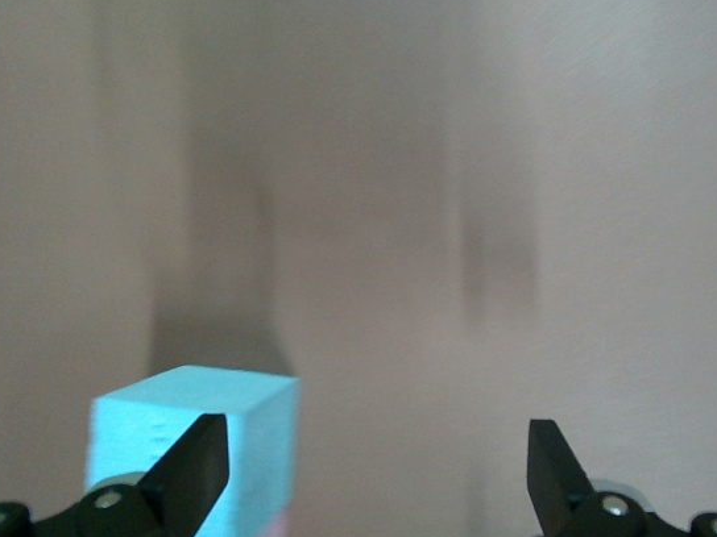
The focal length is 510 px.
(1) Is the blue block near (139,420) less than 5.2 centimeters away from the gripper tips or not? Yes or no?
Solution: No
